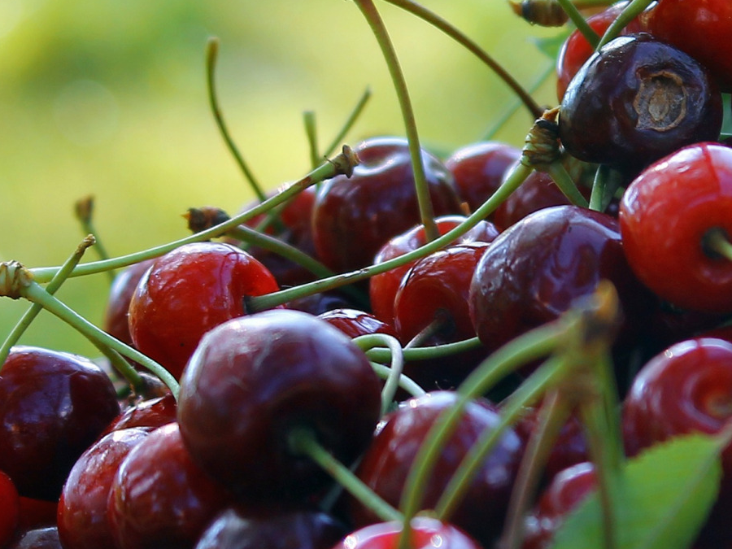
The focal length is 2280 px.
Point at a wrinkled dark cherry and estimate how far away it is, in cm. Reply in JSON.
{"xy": [276, 403], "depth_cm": 27.9}
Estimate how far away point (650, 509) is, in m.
0.26
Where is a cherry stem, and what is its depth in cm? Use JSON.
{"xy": [404, 111], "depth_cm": 33.5}
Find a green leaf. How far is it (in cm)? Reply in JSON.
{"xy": [643, 548], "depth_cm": 25.8}
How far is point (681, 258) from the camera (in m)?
0.30
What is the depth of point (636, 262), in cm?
30.7
